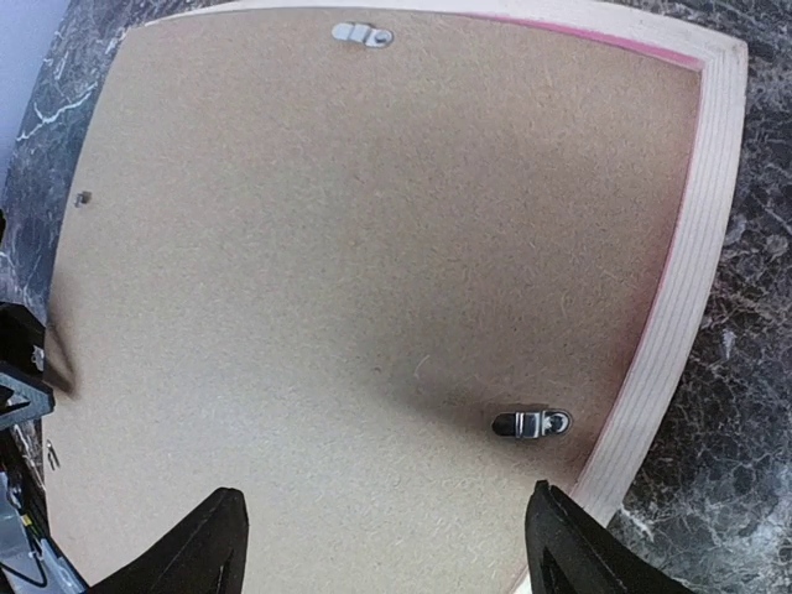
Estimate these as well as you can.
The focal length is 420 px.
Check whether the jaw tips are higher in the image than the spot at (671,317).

No.

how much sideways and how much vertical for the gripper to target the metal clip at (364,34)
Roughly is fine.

Left: 9 mm, then up: 118 mm.

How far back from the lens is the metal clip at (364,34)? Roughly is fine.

143 mm.

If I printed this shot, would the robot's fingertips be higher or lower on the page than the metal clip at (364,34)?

Lower.

